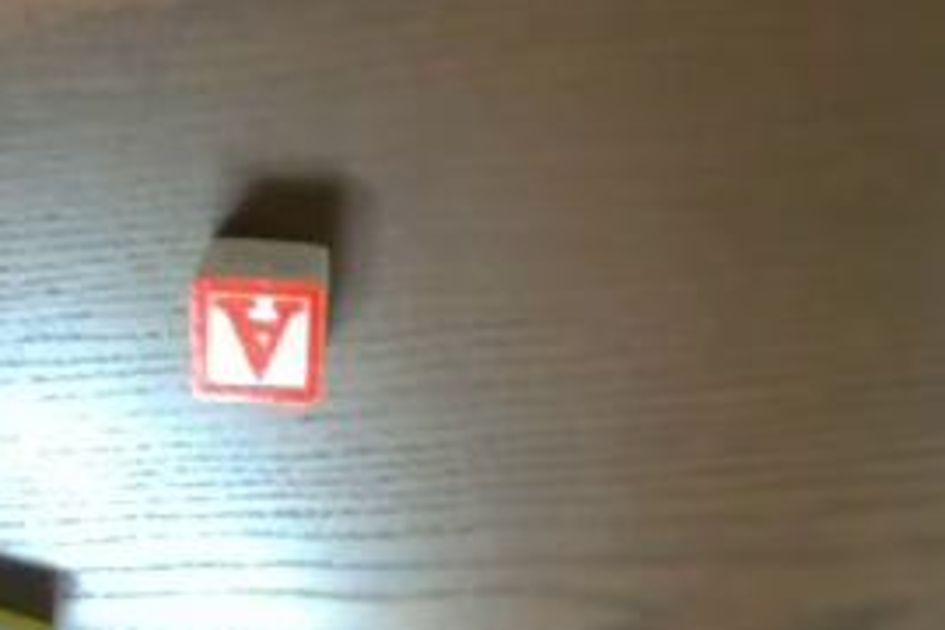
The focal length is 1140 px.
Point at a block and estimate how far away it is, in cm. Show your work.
Position in the image: (267, 278)
Endpoints: (190, 322), (327, 322)
Span in pixels = 327 - 190 = 137 px
True span ≈ 3.1 cm
Distance from the camera = focal length × true span / span in pixels = 1140 × 3.1 / 137 = 25.8 cm
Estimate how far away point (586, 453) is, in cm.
30.8
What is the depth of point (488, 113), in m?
0.277
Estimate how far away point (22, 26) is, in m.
0.263
